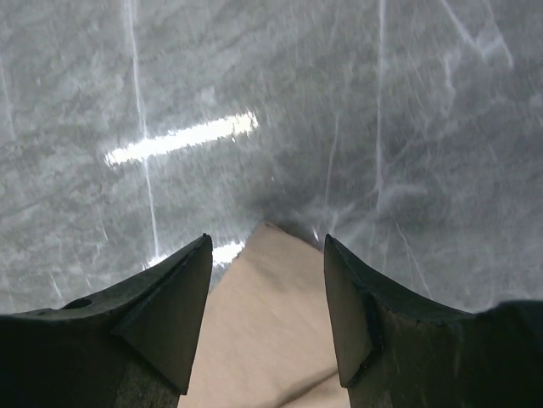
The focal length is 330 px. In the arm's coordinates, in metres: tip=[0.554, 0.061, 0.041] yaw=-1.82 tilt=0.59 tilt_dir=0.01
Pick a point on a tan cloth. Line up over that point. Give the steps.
Tan cloth: at (265, 353)
Going straight down, the gripper lands at: (275, 224)
Offset right in the image: about -0.007 m
Offset up in the image: about -0.083 m
Image right, in the arm's axes = (cos(yaw), sin(yaw)) = (cos(-1.82), sin(-1.82)) = (-0.247, -0.969)
Image up, in the arm's axes = (-sin(yaw), cos(yaw)) = (0.969, -0.247)
Move = offset right * image right + offset up * image up = -0.007 * (-0.247, -0.969) + (-0.083) * (0.969, -0.247) = (-0.079, 0.027) m
Goal = tip + move = (0.554, 0.061) + (-0.079, 0.027) = (0.475, 0.088) m
Distance to move = sqrt((-0.079)^2 + 0.027^2) = 0.083 m
Lined up already (within 0.02 m)? 0.083 >= 0.02, so no
